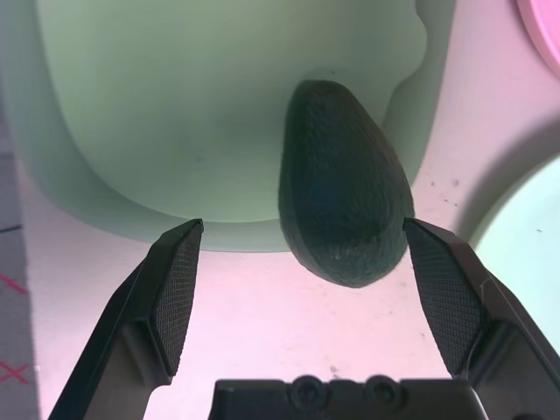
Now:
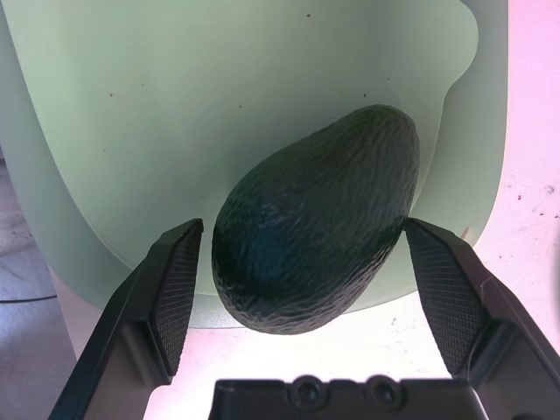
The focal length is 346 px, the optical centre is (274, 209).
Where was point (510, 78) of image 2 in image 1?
[443, 89]
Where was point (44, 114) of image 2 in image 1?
[48, 20]
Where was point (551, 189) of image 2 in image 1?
[456, 182]
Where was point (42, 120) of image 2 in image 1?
[45, 25]
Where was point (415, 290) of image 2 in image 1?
hidden
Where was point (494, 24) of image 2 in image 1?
[439, 45]
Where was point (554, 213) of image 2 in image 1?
[455, 201]
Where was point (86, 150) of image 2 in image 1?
[82, 64]
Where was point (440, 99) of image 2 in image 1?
[390, 93]
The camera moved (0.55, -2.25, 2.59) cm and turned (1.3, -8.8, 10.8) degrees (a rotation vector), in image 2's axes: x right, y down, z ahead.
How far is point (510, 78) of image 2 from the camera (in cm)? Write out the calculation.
Match in image 1: (443, 89)
Lens distortion: small
With the camera's turn undone = (443, 89) rotated by (-1.3, 8.8, -10.8) degrees = (484, 51)
Shift in y = 51 − 78 = -27 px
Pixels from centre = 51 − 209 = -158 px
Depth = (focal length × move down − pixels from centre × move ahead) / shift = (346 × (-2.25) − (-158) × 2.59) / (-27) = (-778.5 − (-409.22)) / (-27) = -369.28 / (-27) = 13.7 cm
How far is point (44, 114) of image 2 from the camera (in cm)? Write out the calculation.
Match in image 1: (48, 20)
Lens distortion: small
With the camera's turn undone = (48, 20) rotated by (-1.3, 8.8, -10.8) degrees = (92, 82)
Shift in x = 92 − 44 = 48 px
Pixels from centre = 92 − 274 = -182 px
Depth = (focal length × move right − pixels from centre × move ahead) / shift = (346 × 0.55 − (-182) × 2.59) / 48 = (190.3 − (-471.38)) / 48 = 661.68 / 48 = 13.8 cm
